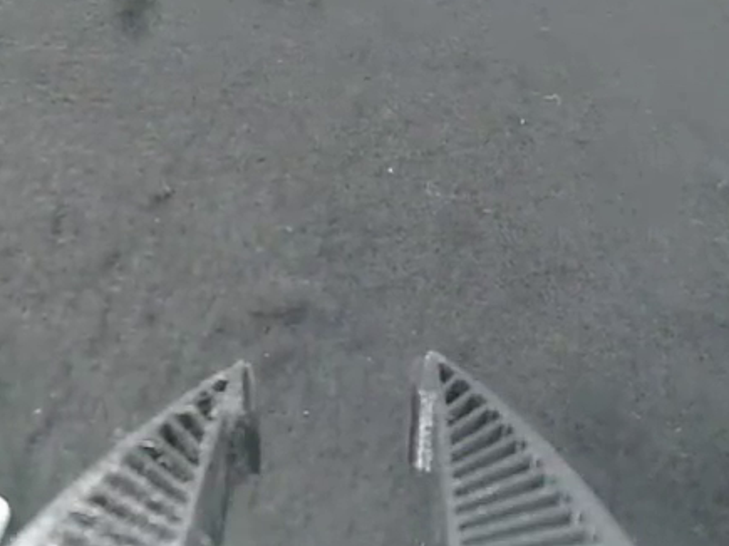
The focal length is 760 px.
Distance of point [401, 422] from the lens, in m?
~0.190 m
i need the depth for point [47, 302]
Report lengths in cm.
~20.0 cm
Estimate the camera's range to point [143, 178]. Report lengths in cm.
~22.1 cm
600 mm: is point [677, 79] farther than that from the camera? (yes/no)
No
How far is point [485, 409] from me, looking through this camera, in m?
~0.121 m
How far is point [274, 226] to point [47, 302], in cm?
~6.4 cm
